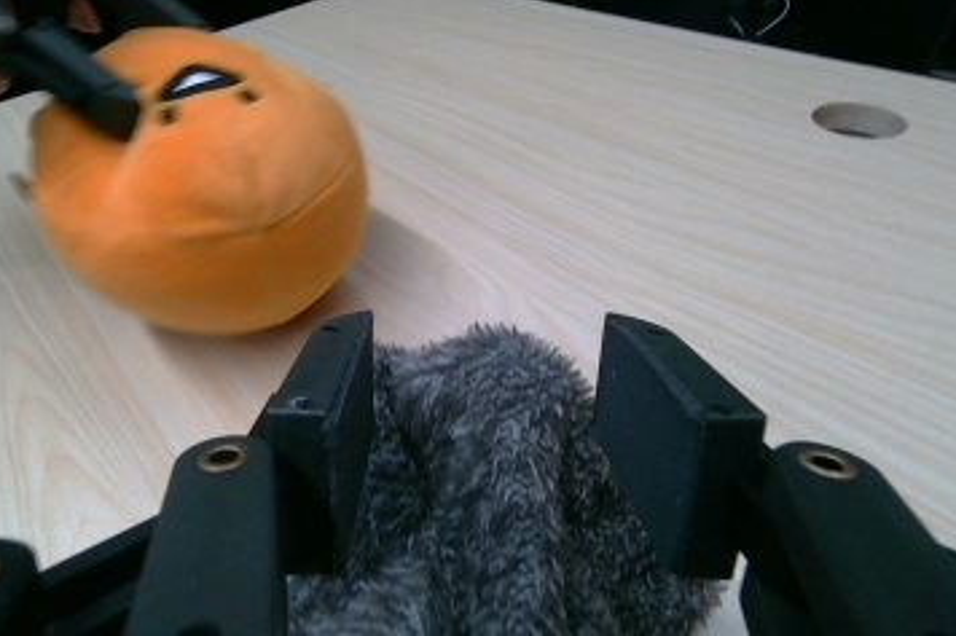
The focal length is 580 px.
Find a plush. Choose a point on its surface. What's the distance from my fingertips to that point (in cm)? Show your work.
Where the fingertips would meet: at (474, 358), depth ≈ 11.2 cm
Plush: at (202, 216), depth ≈ 18.9 cm
Forward = object depth - fingertip depth = 18.9 - 11.2 = 7.7 cm
Right of the fingertips ≈ -8.2 cm
Down from the fingertips ≈ -4.1 cm
Distance = √(forward² + right² + down²) = √(7.7² + (-8.2)² + (-4.1)²) = 12.0 cm
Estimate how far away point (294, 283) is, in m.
0.220
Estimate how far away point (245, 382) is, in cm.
23.6
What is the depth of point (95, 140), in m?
0.199
